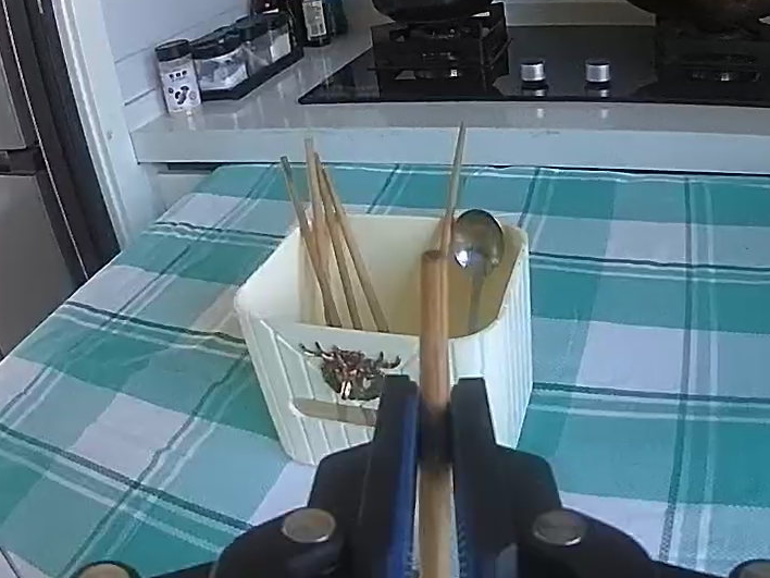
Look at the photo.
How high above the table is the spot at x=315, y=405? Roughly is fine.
Its height is 0.06 m.
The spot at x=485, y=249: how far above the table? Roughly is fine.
It's 0.11 m up.
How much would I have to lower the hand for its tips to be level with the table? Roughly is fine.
The tips are 0.24 m up.
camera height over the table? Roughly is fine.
It's 0.34 m up.
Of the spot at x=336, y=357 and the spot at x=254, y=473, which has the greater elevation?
The spot at x=336, y=357 is higher.
